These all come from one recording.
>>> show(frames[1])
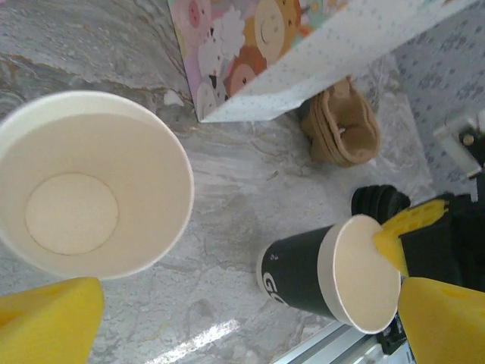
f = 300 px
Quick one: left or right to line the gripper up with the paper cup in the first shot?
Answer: right
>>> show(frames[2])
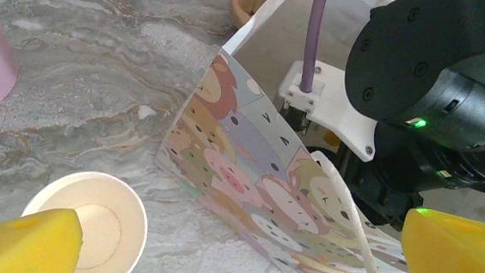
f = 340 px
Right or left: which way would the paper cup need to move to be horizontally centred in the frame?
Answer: right
